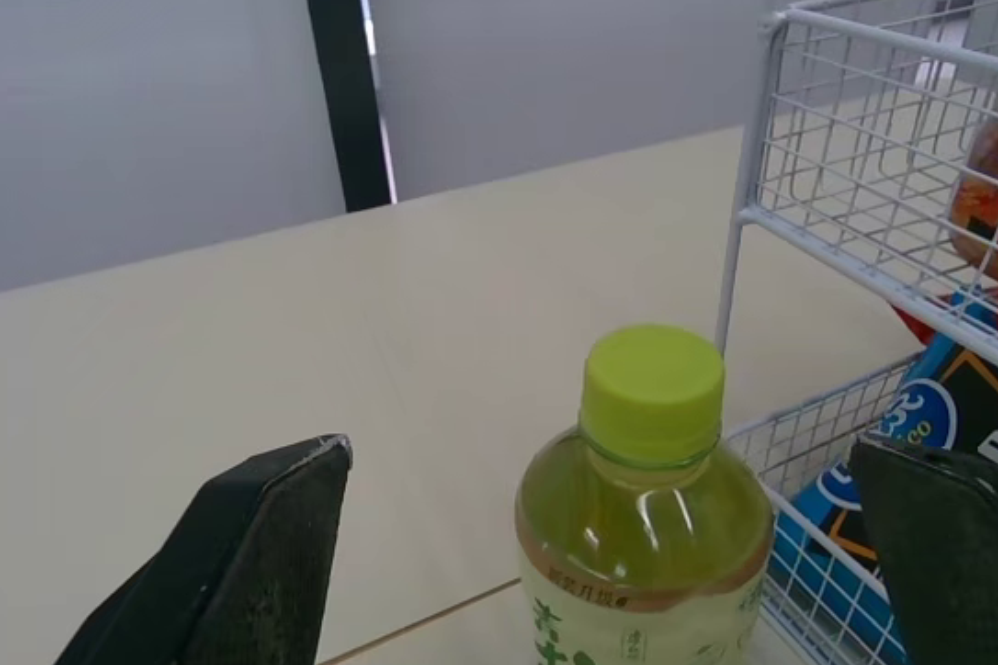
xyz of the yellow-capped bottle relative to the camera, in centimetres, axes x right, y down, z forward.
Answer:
(2.3, 2.9, 15.8)
